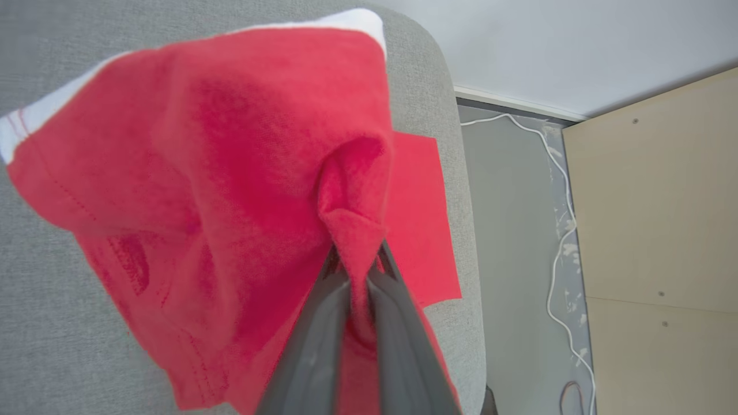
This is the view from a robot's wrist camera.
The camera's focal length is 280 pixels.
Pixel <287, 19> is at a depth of 10.1 in.
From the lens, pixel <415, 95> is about 12.1 in away.
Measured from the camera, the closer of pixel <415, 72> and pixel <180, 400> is pixel <180, 400>.
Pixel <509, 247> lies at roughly 31.8 in from the camera.
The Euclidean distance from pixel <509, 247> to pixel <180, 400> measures 32.4 in.
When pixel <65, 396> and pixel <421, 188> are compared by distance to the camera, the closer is pixel <65, 396>.
